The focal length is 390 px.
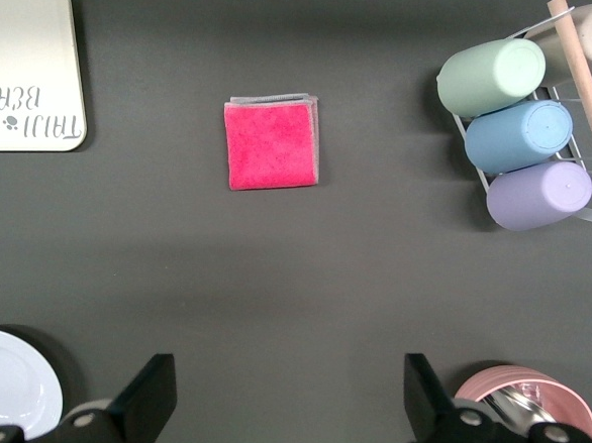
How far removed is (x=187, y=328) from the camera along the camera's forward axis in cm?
60.4

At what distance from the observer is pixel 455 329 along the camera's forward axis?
1.919 feet

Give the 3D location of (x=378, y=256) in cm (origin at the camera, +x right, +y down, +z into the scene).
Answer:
(12.0, 5.2, 56.8)

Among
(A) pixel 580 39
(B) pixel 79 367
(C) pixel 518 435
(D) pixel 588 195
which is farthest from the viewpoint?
(B) pixel 79 367

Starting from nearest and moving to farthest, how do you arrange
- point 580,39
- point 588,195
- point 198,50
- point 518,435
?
point 518,435, point 580,39, point 588,195, point 198,50

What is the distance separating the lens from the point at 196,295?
1.943 feet

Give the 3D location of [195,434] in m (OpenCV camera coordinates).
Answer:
(-0.166, 0.353, 0.641)

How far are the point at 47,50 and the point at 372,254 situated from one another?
0.521 m

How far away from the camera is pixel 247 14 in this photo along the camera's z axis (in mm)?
511

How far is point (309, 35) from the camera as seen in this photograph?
0.512 meters

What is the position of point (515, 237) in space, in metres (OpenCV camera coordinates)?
(0.318, 0.023, 0.552)

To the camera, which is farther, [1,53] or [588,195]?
[1,53]

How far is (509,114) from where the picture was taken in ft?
1.328

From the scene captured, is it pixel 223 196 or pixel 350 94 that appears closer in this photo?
pixel 350 94

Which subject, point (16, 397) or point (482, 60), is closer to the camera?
point (482, 60)

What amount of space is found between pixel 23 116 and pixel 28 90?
0.036 meters

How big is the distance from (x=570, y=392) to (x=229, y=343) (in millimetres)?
484

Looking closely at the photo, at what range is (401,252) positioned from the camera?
0.565 metres

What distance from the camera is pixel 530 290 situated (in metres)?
0.567

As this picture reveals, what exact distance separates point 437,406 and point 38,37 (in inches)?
25.05

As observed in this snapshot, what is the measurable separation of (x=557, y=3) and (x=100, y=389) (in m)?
0.785

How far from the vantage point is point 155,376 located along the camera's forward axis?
5.17 inches

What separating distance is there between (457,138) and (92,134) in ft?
1.652
